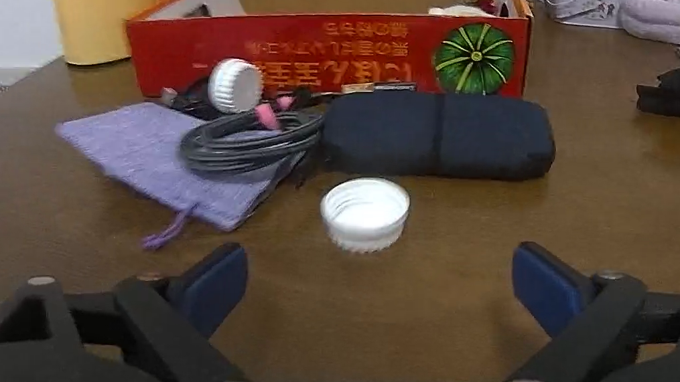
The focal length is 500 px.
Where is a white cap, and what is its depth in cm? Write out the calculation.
Location: (364, 207)
Edge pixels: (320, 215), (409, 215)
Span in the image = 409 - 320 = 89 px
True span: about 4.2 cm
Distance from the camera = focal length * true span / span in the image = 500 * 4.2 / 89 = 23.6 cm
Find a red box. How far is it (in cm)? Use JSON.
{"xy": [331, 39], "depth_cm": 35.4}
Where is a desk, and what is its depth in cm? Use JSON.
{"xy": [652, 203], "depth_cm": 25.2}
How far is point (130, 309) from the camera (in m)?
0.072
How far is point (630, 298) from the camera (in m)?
0.082
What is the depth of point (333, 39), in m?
0.354
